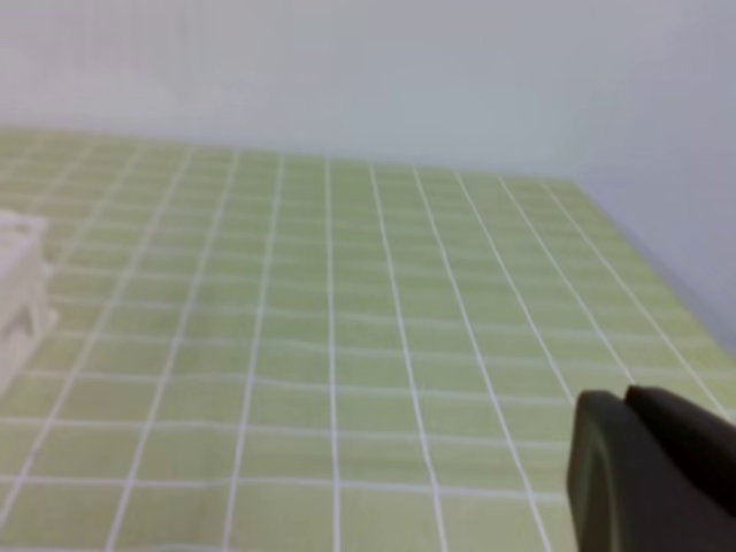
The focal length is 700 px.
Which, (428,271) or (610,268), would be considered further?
(610,268)

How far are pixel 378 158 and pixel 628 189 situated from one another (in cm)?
29.0

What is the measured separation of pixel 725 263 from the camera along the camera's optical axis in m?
0.804

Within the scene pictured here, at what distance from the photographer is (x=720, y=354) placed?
492mm

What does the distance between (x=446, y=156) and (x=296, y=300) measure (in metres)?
0.368

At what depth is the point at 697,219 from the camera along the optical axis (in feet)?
2.715

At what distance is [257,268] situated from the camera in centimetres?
51.7

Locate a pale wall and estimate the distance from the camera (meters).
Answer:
[346,69], 0.730 meters

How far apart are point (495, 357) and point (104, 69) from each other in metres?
0.518

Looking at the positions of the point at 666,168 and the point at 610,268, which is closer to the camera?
the point at 610,268

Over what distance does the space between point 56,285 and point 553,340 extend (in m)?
0.333

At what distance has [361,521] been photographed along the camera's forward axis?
31.4 cm

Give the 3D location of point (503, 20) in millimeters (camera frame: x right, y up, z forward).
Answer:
(148, 278, 711)

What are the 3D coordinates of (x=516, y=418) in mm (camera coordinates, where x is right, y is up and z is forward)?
(91, -69, 397)

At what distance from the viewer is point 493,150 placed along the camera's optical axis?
2.562ft

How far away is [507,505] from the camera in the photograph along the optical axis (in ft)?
1.102

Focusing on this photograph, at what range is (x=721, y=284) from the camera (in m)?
0.789

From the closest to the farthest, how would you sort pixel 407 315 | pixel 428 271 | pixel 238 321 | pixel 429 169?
pixel 238 321
pixel 407 315
pixel 428 271
pixel 429 169
